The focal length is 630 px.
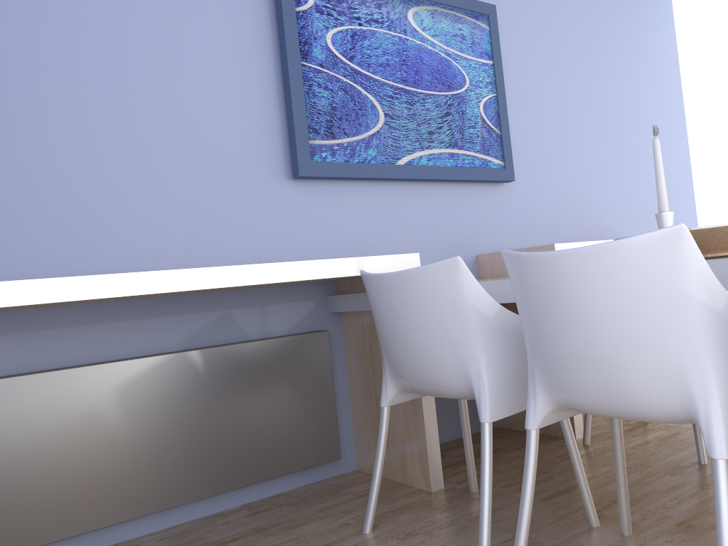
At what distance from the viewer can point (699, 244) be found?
167cm

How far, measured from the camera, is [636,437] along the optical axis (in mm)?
2621

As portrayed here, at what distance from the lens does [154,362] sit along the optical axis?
2065 mm

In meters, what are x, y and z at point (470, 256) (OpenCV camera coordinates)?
(0.51, -0.08, 3.05)

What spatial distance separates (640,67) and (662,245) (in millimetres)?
3442

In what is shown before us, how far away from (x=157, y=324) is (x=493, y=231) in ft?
5.68

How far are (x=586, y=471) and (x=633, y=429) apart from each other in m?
0.62

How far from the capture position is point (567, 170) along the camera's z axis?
11.7ft

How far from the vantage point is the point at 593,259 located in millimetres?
1218

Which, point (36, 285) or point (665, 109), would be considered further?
point (665, 109)

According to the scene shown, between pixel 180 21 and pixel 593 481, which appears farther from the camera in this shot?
pixel 180 21

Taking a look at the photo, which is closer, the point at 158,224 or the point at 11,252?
the point at 11,252

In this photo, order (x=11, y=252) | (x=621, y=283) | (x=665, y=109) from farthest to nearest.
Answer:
1. (x=665, y=109)
2. (x=11, y=252)
3. (x=621, y=283)

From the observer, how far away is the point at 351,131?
8.58 feet

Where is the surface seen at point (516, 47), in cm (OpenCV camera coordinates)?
(82, -121, 338)

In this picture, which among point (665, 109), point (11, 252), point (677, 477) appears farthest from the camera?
point (665, 109)

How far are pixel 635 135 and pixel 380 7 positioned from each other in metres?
2.08

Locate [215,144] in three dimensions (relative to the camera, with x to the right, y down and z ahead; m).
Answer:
(-0.55, -0.48, 2.33)

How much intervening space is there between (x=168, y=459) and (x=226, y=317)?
0.53m

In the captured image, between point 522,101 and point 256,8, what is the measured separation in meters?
1.56

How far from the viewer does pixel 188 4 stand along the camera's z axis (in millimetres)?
2317

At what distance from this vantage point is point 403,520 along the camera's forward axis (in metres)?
1.98

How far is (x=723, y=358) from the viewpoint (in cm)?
116
